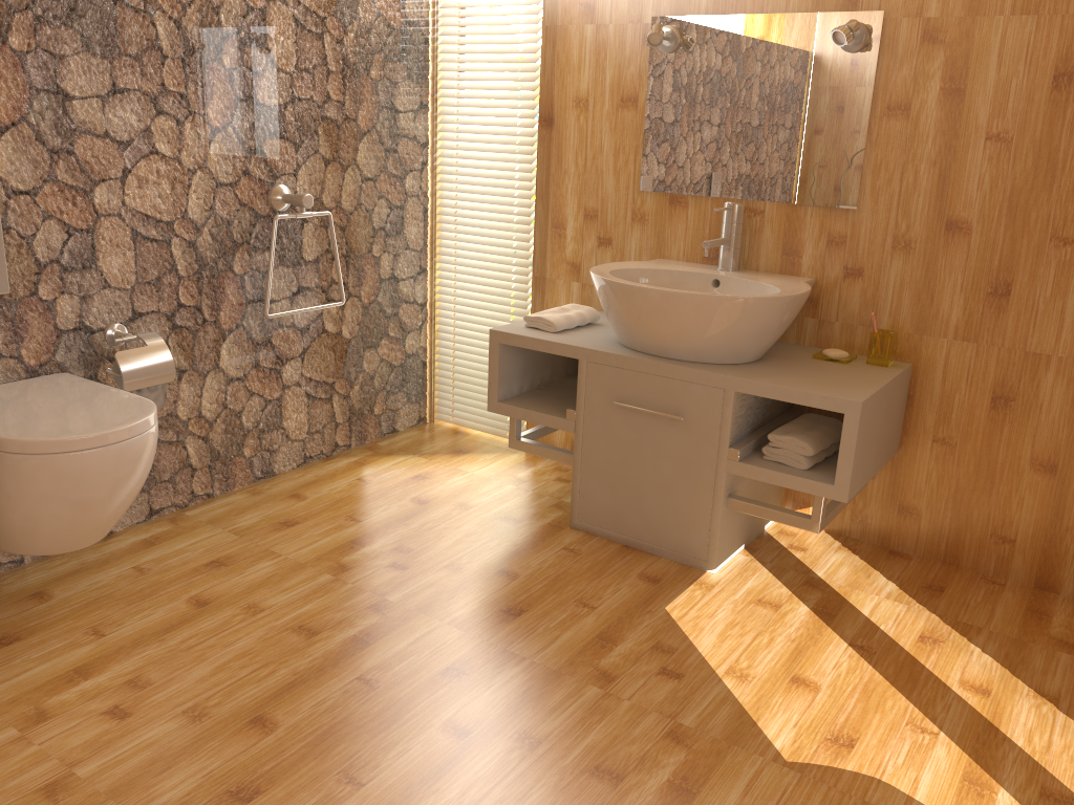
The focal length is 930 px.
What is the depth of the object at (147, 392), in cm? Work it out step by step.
Opposite edges: (109, 368), (166, 399)
Real span ≈ 17.6 cm
Span in pixels = √((166 − 109)² + (399 − 368)²) = 65 px
Depth = focal length × real span / span in pixels = 930 × 17.6 / 65 = 251.8 cm
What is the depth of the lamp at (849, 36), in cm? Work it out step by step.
Opposite edges: (831, 35), (871, 35)
Real span ≈ 10.8 cm
Span in pixels = 871 − 831 = 40 px
Depth = focal length × real span / span in pixels = 930 × 10.8 / 40 = 251.1 cm
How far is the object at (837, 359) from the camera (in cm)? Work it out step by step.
Opposite edges: (814, 354), (856, 358)
Real span ≈ 12.2 cm
Span in pixels = √((856 − 814)² + (358 − 354)²) = 42 px
Depth = focal length × real span / span in pixels = 930 × 12.2 / 42 = 270.1 cm
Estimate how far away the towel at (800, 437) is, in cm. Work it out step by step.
Opposite edges: (768, 439), (841, 422)
Real span ≈ 20.6 cm
Span in pixels = √((841 − 768)² + (439 − 422)²) = 75 px
Depth = focal length × real span / span in pixels = 930 × 20.6 / 75 = 255.4 cm
